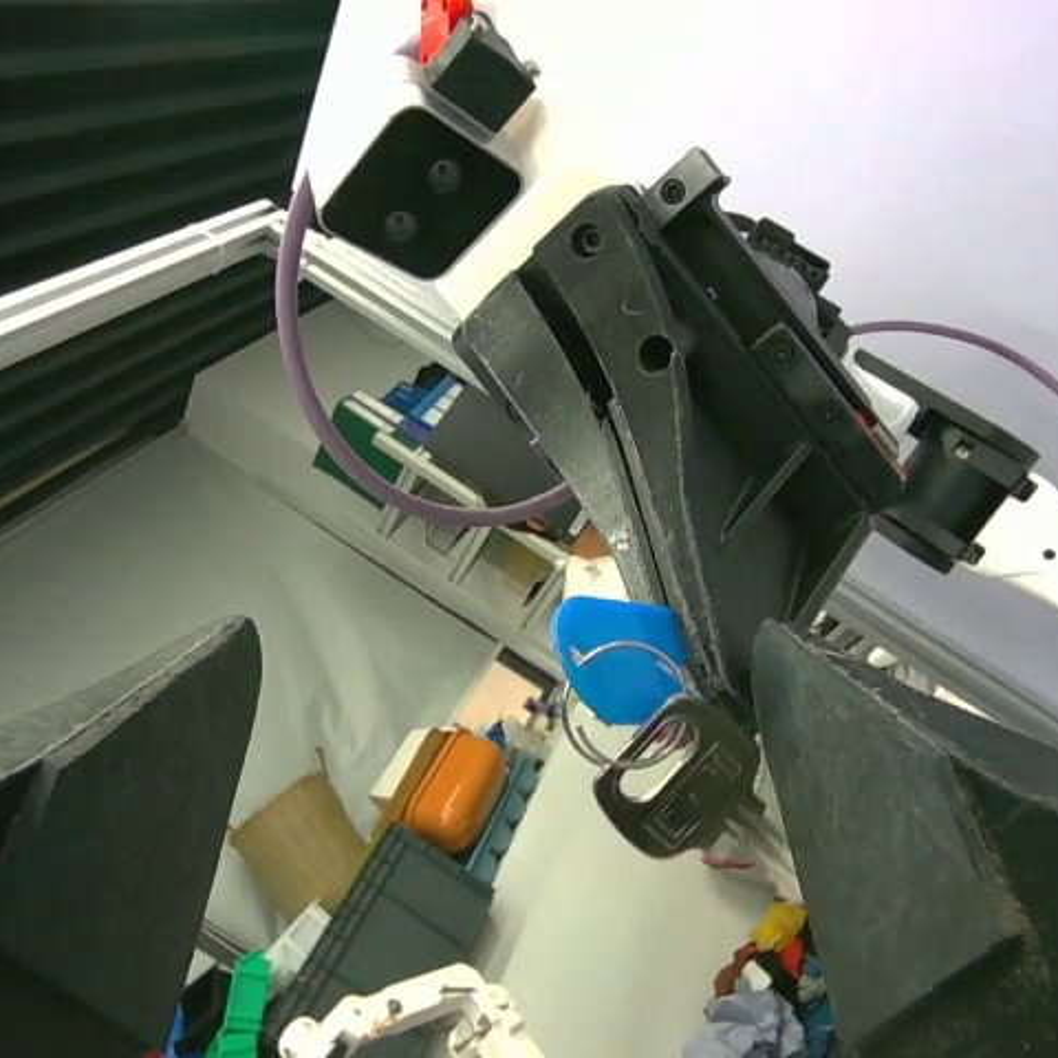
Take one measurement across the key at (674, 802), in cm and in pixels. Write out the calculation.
Physical size ≈ 2.6 cm
Opposite edges: (633, 844), (745, 732)
Size in the image = √((745 - 633)² + (844 - 732)²) = 158 px
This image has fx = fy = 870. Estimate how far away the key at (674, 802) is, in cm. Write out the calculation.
Depth = focal length × physical size / size in the image = 870 × 2.6 / 158 = 14.3 cm
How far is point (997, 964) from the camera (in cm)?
7.5
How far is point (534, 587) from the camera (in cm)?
336.9
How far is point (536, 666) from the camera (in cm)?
349.4
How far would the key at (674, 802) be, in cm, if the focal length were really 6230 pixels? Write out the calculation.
Depth = focal length × physical size / size in the image = 6230 × 2.6 / 158 = 102.5 cm
